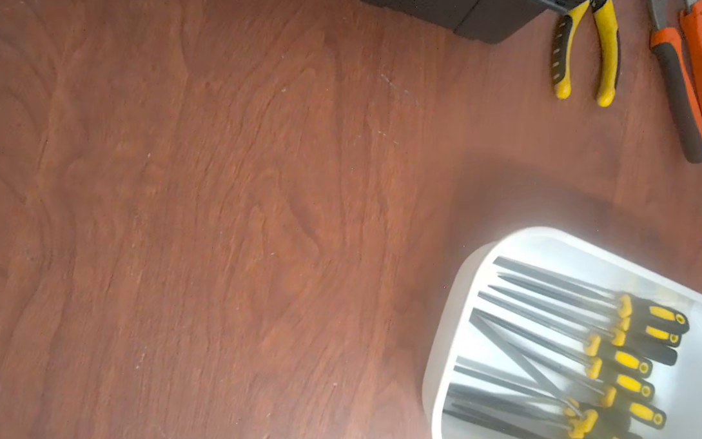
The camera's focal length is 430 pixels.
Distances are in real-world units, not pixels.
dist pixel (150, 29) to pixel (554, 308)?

Just about 338mm.

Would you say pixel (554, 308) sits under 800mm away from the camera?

Yep.

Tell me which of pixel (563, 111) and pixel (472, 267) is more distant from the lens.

I'd go with pixel (563, 111).

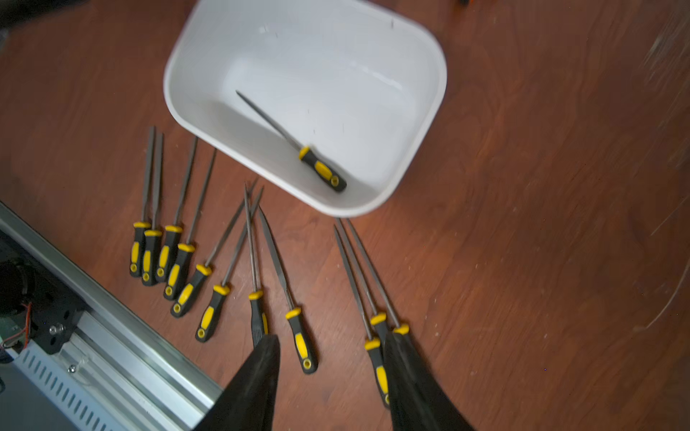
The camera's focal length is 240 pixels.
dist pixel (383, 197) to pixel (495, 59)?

Just about 198mm.

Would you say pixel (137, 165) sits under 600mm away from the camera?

Yep.

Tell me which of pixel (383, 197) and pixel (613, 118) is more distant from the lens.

I'd go with pixel (613, 118).

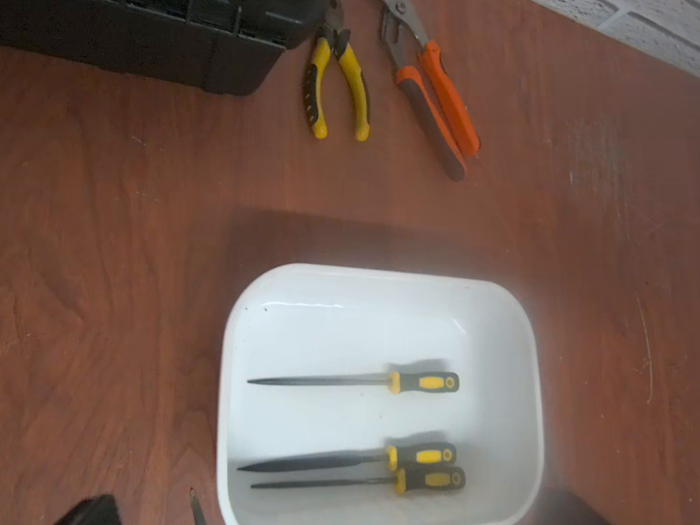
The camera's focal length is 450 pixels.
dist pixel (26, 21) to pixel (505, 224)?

Just about 417mm.

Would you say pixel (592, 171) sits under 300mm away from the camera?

Nope.

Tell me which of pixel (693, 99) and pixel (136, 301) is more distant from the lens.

I'd go with pixel (693, 99).

